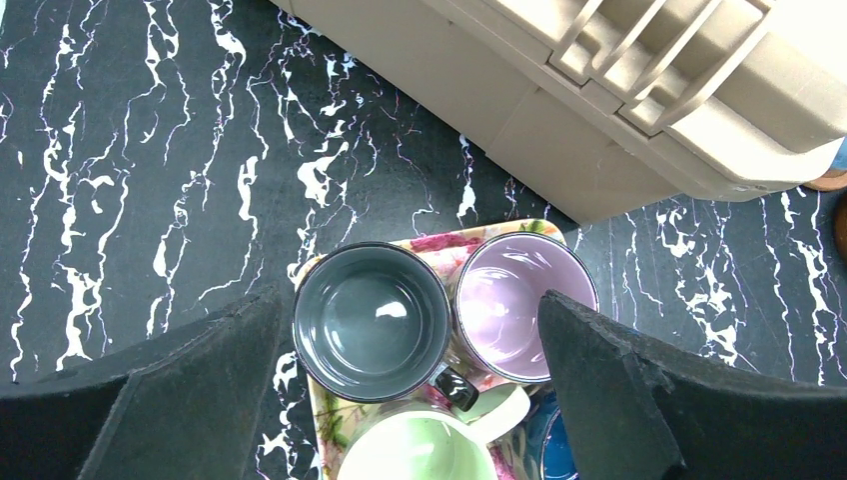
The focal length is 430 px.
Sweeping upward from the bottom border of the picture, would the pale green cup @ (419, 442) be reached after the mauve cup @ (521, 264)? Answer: no
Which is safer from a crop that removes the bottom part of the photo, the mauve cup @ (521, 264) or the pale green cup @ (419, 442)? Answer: the mauve cup
